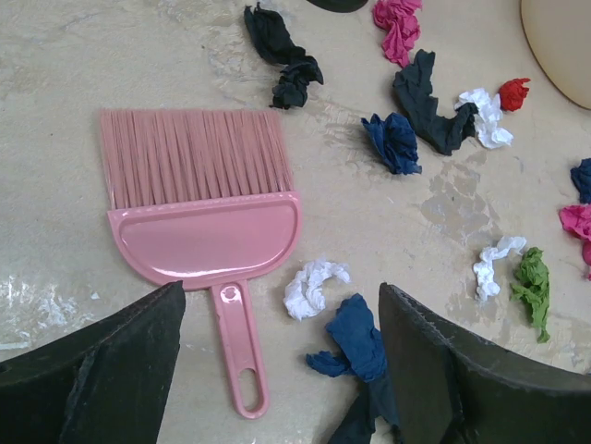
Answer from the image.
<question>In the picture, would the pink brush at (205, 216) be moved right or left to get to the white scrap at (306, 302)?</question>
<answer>right</answer>
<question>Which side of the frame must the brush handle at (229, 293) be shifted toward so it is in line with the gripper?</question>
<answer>right</answer>
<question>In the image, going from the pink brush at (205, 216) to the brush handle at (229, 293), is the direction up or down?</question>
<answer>down</answer>
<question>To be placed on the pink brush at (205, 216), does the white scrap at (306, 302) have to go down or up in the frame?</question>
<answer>up</answer>
